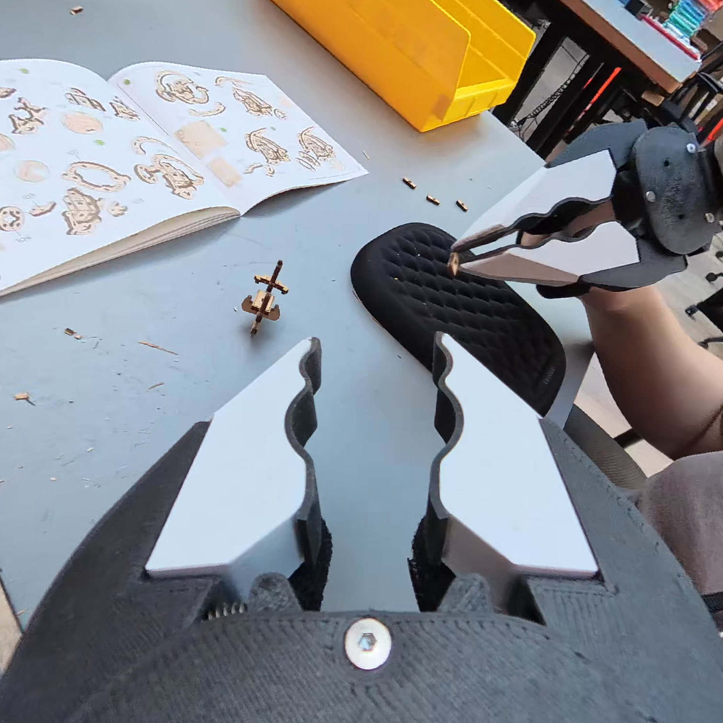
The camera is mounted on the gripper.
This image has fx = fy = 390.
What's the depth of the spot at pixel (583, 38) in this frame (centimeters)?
About 128.5 cm from the camera.
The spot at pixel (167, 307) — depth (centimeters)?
About 21.9 cm from the camera.
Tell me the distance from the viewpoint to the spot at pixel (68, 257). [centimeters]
Estimated at 20.3 cm.
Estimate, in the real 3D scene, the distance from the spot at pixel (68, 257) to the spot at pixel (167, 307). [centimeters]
They're about 4.9 cm apart.
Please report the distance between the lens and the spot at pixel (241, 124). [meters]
About 0.313 m.
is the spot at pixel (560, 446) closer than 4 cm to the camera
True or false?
False.
